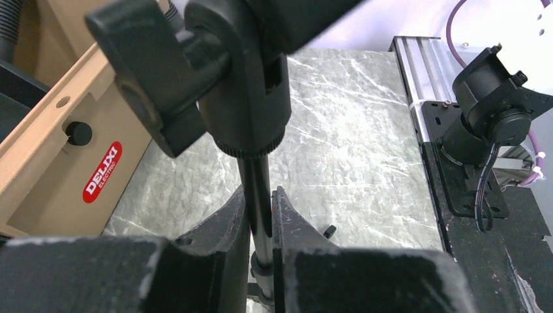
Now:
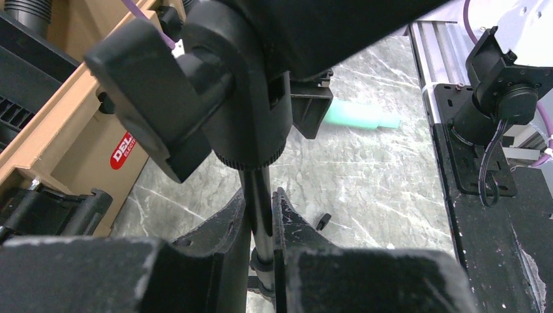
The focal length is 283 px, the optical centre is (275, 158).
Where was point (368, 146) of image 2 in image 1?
[357, 167]
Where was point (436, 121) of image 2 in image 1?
[425, 140]
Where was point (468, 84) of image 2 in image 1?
[455, 101]
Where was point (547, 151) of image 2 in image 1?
[535, 169]
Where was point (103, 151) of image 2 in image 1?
[74, 185]
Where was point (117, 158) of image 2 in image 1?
[91, 191]
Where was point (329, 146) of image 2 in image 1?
[318, 168]
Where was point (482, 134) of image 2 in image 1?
[472, 155]
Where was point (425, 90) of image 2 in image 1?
[412, 107]
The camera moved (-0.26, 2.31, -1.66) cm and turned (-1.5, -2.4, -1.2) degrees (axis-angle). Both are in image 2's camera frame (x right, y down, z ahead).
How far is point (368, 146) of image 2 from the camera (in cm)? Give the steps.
In image 1: (357, 167)
Lens distortion: small
Corrected for the turn = (357, 167) rotated by (1.5, 2.4, 1.2) degrees = (370, 162)
Shift in y = 162 - 146 = 16 px
Pixels from centre = 162 - 158 = 4 px
Depth = (focal length * move down - pixels from centre * move ahead) / shift = (283 * 2.31 - 4 * (-1.66)) / 16 = (653.73 - (-6.64)) / 16 = 660.37 / 16 = 41.3 cm
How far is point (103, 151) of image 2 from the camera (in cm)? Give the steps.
In image 1: (74, 185)
Lens distortion: small
Corrected for the turn = (74, 185) rotated by (1.5, 2.4, 1.2) degrees = (91, 173)
Shift in y = 173 - 151 = 22 px
Pixels from centre = 173 - 158 = 15 px
Depth = (focal length * move down - pixels from centre * move ahead) / shift = (283 * 2.31 - 15 * (-1.66)) / 22 = (653.73 - (-24.9)) / 22 = 678.63 / 22 = 30.8 cm
